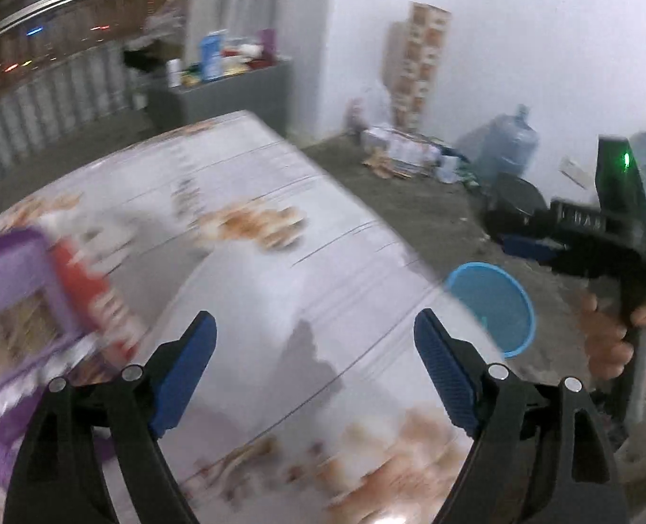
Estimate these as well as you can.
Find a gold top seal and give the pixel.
I can't see the gold top seal here.
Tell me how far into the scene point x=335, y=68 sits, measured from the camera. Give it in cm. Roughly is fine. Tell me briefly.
Maybe 113cm.
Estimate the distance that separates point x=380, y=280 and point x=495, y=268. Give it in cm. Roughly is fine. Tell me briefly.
Somewhere around 52cm.
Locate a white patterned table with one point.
x=267, y=245
